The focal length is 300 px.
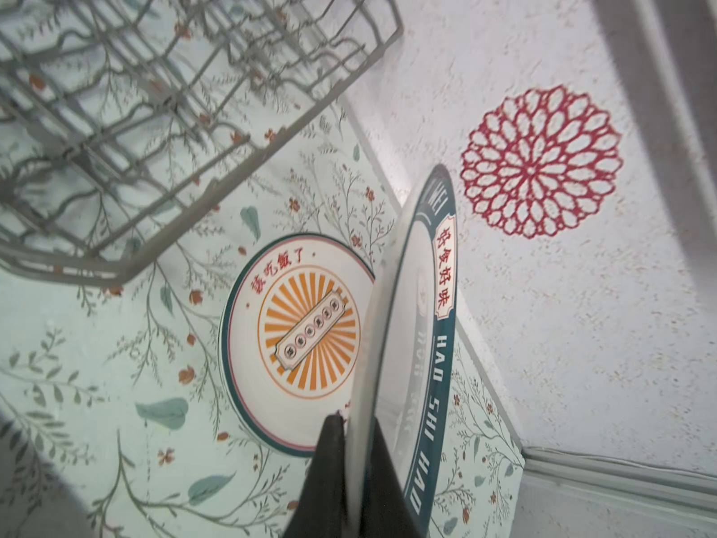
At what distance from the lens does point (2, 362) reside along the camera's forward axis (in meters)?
0.17

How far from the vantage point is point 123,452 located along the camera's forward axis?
0.19 meters

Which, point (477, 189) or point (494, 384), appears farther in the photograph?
point (494, 384)

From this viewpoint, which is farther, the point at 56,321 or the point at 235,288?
the point at 235,288

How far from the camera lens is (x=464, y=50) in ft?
1.17

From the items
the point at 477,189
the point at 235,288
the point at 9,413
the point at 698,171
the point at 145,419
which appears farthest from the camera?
the point at 477,189

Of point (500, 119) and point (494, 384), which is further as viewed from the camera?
point (494, 384)

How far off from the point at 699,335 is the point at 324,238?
0.44 metres

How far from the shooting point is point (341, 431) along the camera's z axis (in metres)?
0.08

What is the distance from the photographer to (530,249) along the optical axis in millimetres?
419

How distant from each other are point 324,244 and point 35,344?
8.79 inches

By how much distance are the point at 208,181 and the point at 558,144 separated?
0.38 meters

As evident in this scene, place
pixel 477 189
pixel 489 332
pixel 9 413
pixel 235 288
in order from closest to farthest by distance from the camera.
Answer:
pixel 9 413
pixel 235 288
pixel 477 189
pixel 489 332

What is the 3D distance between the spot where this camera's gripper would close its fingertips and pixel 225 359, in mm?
174

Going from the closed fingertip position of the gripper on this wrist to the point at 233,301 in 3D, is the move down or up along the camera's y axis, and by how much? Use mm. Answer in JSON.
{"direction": "up", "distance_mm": 23}

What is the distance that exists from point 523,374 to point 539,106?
390mm

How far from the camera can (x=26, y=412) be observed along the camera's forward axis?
170mm

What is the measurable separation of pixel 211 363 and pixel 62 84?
0.727ft

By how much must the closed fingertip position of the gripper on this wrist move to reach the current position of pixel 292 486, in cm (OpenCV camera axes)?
(-5.4, 12.6, 16.5)

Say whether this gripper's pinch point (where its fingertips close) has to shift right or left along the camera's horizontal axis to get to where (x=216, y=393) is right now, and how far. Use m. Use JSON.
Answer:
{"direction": "left", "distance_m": 0.109}

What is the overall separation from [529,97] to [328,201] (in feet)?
0.84

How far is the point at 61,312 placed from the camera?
18.8 centimetres

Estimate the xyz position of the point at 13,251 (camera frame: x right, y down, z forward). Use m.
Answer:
(-0.212, -0.010, 0.179)

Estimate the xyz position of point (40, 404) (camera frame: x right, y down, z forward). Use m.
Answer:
(-0.188, 0.074, 0.174)

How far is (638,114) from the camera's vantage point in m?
0.30

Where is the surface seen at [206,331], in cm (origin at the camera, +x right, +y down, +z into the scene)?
(-12.3, 4.7, 24.2)

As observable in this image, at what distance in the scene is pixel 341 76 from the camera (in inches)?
16.70
